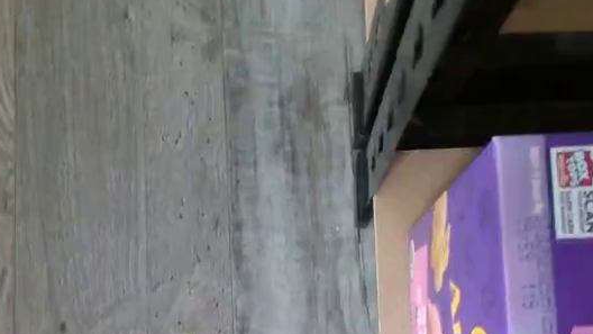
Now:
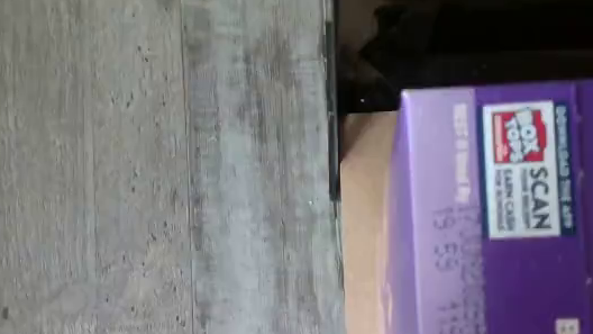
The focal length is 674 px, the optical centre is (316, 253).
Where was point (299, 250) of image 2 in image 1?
[327, 271]
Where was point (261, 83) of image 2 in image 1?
[293, 125]
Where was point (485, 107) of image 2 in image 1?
[552, 148]
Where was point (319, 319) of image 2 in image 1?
[345, 332]
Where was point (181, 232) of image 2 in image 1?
[223, 254]
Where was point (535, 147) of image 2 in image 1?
[586, 176]
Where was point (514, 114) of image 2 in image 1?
[572, 153]
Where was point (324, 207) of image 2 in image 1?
[348, 233]
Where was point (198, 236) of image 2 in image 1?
[238, 258]
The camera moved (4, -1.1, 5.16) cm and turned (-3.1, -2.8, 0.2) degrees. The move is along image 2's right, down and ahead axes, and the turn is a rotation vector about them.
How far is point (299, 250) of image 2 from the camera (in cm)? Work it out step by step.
In image 1: (327, 271)
Lens distortion: small
Corrected for the turn = (327, 271) rotated by (3.1, 2.8, -0.2) degrees = (360, 234)
Parallax in x = 360 − 299 = 61 px
Pixels from centre = 360 − 316 = 44 px
Depth = (focal length × move right − pixels from centre × move ahead) ÷ parallax = (674 × 4 − 44 × 5.16) ÷ 61 = (2696 − 227.04) ÷ 61 = 2468.96 ÷ 61 = 40.5 cm
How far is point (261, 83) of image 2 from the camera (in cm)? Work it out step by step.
In image 1: (293, 125)
Lens distortion: small
Corrected for the turn = (293, 125) rotated by (3.1, 2.8, -0.2) degrees = (325, 87)
Parallax in x = 325 − 261 = 64 px
Pixels from centre = 325 − 316 = 9 px
Depth = (focal length × move right − pixels from centre × move ahead) ÷ parallax = (674 × 4 − 9 × 5.16) ÷ 64 = (2696 − 46.44) ÷ 64 = 2649.56 ÷ 64 = 41.4 cm
